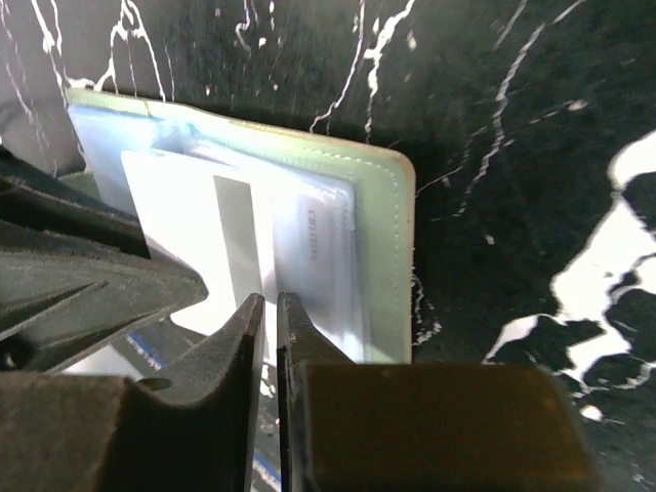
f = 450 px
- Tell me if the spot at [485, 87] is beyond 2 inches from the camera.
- yes
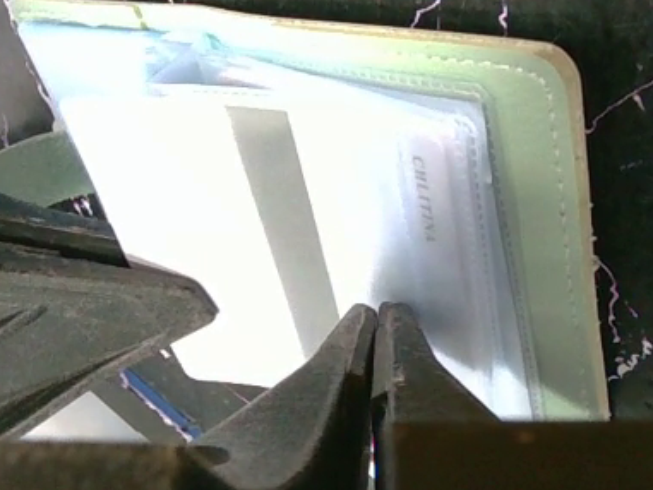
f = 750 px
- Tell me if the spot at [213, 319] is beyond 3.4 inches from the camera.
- yes
